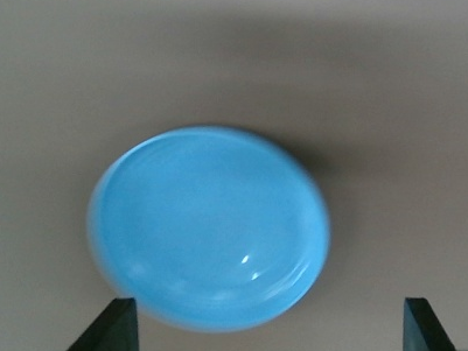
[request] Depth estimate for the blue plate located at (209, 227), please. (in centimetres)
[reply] Approx. 40.0 centimetres
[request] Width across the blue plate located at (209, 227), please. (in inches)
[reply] Approx. 7.9 inches
